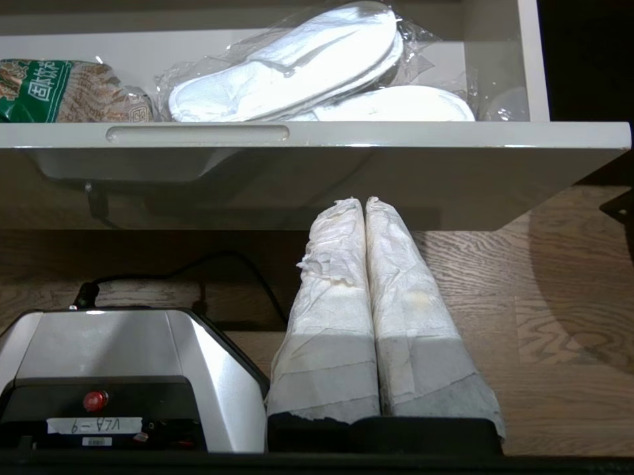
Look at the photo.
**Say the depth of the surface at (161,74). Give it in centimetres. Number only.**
52.2

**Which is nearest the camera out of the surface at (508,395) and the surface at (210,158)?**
surface at (210,158)

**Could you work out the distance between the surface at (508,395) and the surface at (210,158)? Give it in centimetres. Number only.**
71.7

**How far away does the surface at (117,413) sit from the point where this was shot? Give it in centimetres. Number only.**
57.3

